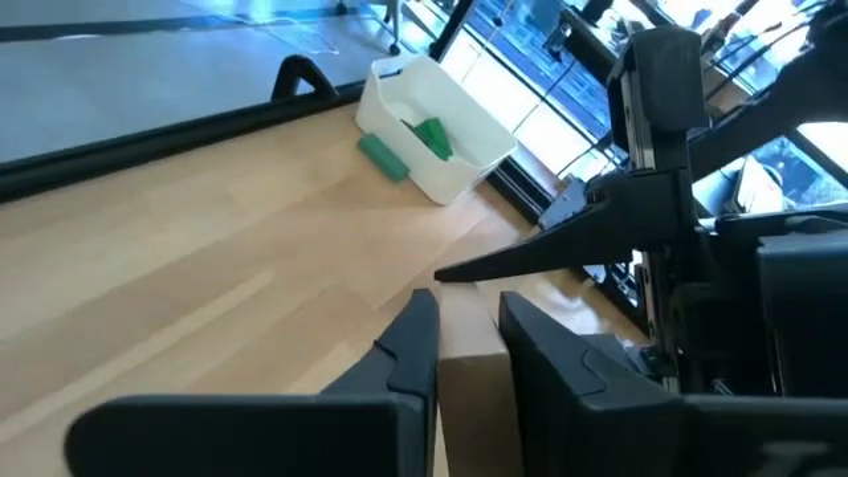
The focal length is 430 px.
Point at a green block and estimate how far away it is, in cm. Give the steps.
Location: (384, 158)
Endpoints: (362, 136), (403, 178)
Span in pixels = √((403 − 362)² + (178 − 136)²) = 59 px
True span ≈ 7.7 cm
Depth = focal length × true span ÷ span in pixels = 430 × 7.7 ÷ 59 = 56.1 cm
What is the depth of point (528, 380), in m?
0.08
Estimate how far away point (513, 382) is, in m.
0.09
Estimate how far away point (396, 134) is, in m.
0.56
